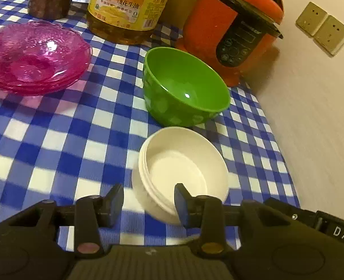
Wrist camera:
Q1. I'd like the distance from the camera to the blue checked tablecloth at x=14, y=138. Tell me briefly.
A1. 20.5 centimetres or so.

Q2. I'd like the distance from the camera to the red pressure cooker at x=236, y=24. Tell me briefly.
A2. 37.6 centimetres or so.

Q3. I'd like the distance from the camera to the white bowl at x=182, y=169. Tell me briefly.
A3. 29.8 centimetres or so.

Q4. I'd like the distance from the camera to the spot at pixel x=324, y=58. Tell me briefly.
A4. 37.6 centimetres or so.

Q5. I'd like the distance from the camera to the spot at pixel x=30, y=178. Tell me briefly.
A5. 19.2 centimetres or so.

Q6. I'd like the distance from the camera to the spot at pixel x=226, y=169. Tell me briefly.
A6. 26.3 centimetres or so.

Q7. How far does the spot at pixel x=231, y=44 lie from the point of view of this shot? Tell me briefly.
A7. Depth: 41.0 centimetres.

